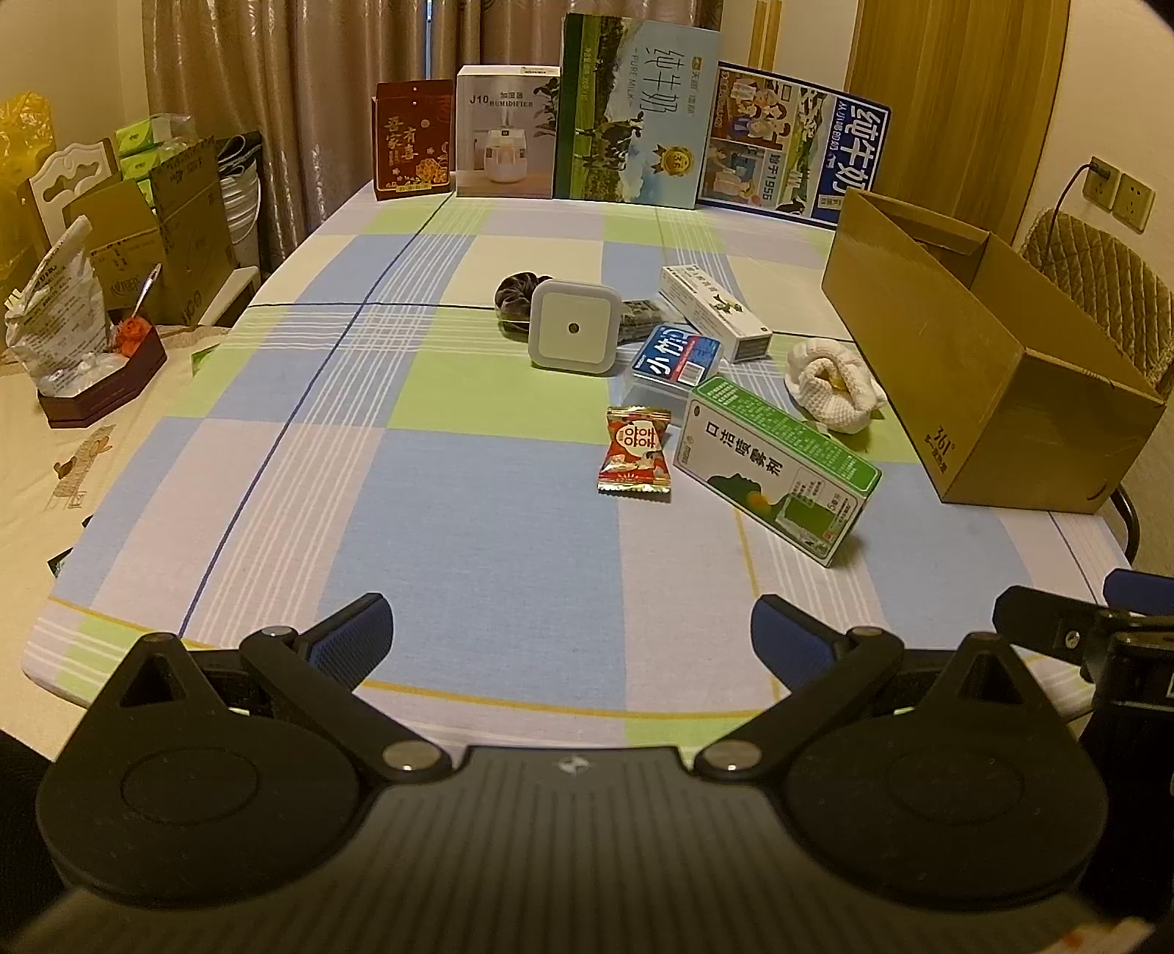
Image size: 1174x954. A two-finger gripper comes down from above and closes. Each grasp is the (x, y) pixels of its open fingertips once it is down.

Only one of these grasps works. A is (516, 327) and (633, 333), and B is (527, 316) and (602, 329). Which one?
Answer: A

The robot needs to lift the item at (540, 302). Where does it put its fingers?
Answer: [[513, 324], [636, 329]]

